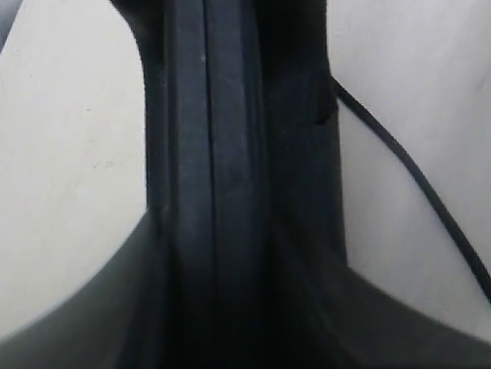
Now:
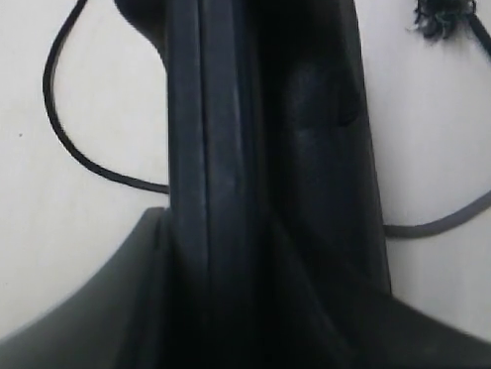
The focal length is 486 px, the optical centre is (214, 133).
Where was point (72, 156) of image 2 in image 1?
hidden
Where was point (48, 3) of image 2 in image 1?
out of view
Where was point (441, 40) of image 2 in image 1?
out of view
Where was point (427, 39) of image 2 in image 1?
out of view
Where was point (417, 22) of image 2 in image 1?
out of view
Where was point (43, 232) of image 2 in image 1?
[130, 73]
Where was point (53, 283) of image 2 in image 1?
[130, 120]
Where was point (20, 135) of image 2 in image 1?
out of view
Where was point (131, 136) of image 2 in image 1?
hidden
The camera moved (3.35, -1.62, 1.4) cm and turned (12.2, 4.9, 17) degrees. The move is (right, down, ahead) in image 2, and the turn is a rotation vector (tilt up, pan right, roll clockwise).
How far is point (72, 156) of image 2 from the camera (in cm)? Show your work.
Same point in image 1: hidden, so can't triangulate
Depth ≈ 41.4 cm
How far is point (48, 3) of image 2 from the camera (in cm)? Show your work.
Same point in image 1: out of view, so can't triangulate
Depth ≈ 46.7 cm
